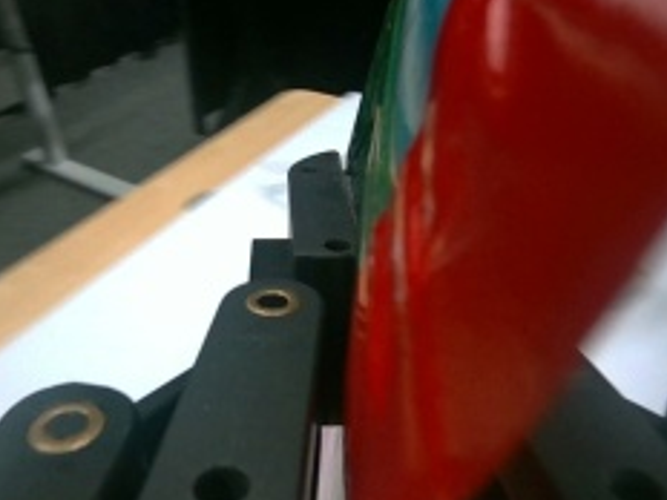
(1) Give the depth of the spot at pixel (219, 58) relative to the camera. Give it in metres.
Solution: 1.620 metres.
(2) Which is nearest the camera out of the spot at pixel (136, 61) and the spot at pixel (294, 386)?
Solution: The spot at pixel (294, 386).
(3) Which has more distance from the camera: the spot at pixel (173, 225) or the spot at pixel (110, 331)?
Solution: The spot at pixel (173, 225).
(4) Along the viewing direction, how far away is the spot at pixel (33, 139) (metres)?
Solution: 2.083 metres.
